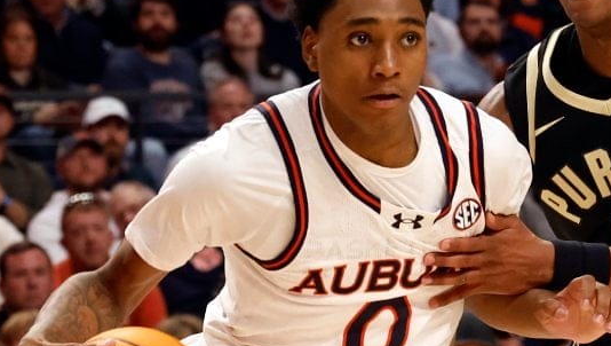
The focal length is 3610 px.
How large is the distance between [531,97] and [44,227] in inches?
413

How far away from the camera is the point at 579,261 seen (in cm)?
924

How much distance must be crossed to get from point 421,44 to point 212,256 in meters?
11.4

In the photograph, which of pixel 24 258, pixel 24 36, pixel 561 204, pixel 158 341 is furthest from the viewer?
pixel 24 36

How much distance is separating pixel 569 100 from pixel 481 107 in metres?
0.39

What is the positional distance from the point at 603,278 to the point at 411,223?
60cm

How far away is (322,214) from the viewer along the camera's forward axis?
29.0 ft

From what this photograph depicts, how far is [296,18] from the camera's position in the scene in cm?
924

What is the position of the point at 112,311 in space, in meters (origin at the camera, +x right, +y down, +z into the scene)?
(-0.48, 0.34, 8.98)

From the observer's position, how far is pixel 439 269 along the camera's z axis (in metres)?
9.02

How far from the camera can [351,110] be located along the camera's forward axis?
8898 mm

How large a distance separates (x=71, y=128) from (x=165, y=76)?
1044 mm

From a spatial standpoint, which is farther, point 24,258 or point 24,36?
point 24,36

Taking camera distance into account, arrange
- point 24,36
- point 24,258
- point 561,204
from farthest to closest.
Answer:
point 24,36, point 24,258, point 561,204

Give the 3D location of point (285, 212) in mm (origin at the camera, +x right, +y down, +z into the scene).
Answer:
(-49, 96, 8793)

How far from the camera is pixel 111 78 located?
23897 mm

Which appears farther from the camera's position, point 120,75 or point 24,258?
point 120,75

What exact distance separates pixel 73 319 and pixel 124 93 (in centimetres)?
1355

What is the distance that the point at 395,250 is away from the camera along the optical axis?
29.3ft

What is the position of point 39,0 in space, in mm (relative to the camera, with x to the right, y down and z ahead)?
(-1759, -1139, 23924)

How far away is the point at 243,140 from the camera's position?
8858 mm

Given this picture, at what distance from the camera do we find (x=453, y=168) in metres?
9.14
